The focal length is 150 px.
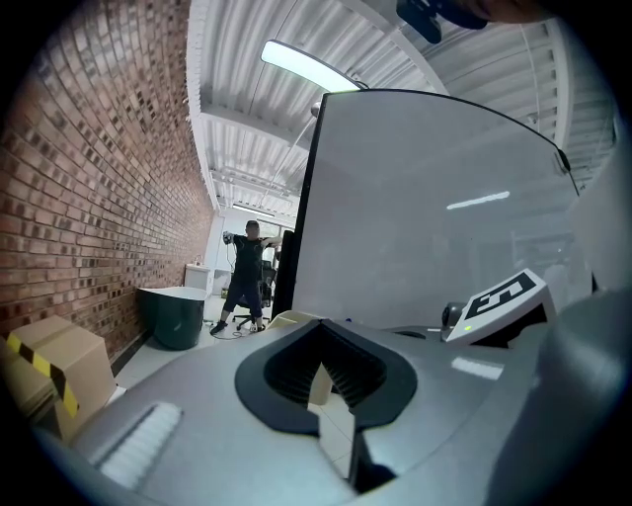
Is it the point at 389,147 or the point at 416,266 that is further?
the point at 389,147

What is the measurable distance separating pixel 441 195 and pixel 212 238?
4619 mm

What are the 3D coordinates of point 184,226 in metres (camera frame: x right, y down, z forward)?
(-2.107, -0.387, 1.896)

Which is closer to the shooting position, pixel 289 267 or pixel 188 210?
pixel 289 267

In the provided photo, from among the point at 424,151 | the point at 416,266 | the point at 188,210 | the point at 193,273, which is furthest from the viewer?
the point at 193,273

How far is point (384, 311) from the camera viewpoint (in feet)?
0.82

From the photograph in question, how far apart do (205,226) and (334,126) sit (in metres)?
3.97

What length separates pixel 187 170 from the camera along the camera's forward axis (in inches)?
58.09

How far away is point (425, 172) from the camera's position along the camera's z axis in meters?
0.27

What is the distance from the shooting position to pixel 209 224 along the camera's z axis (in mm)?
3536

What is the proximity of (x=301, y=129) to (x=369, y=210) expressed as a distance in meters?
2.25

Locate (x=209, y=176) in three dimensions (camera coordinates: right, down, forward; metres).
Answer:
(-2.095, -1.467, 2.377)

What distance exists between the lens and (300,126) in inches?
68.22

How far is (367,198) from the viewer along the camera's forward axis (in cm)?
29.8

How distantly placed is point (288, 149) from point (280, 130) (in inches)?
12.03

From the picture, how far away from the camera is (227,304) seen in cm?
194.5

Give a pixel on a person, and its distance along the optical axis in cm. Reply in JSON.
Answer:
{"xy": [244, 272], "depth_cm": 197.7}

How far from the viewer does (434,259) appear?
242 millimetres
